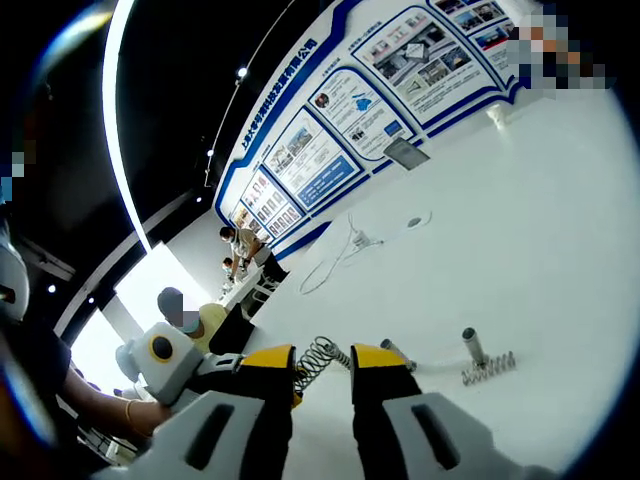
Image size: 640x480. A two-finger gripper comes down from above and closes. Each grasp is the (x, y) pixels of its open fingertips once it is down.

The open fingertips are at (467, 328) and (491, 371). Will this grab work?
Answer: Yes

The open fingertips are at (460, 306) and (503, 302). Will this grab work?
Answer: No

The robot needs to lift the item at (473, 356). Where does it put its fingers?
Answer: [[459, 361], [492, 342]]

